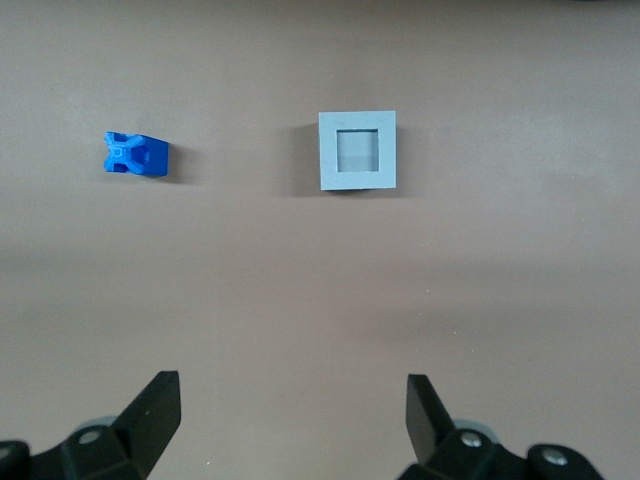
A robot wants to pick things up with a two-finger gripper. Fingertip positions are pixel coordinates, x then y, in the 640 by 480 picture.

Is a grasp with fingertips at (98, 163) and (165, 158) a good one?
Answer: Yes

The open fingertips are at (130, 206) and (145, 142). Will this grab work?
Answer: No

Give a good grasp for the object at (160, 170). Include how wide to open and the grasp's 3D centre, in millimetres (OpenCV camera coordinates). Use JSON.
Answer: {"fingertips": [[126, 123], [129, 183]], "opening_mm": 71, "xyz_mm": [-235, -104, 458]}

